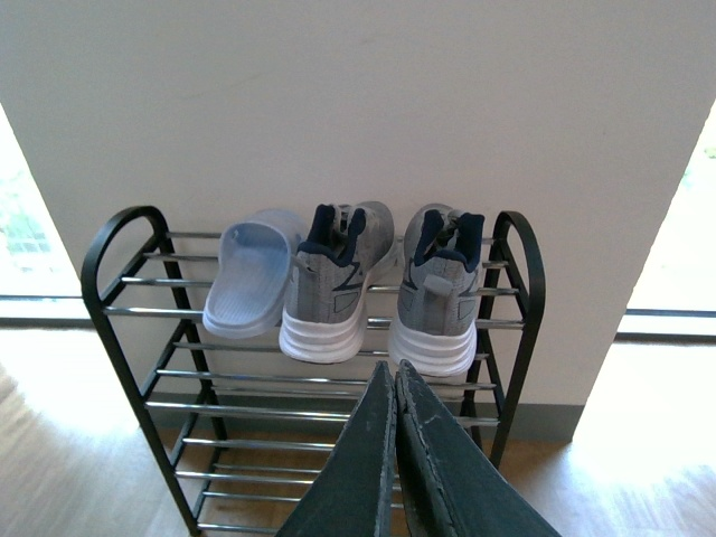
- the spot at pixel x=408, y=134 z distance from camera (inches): 21.9
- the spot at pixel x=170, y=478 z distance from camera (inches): 26.2
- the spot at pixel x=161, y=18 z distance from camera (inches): 19.6
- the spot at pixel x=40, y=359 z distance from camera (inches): 49.0
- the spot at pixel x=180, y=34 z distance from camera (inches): 19.9
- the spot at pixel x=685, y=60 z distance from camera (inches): 19.6
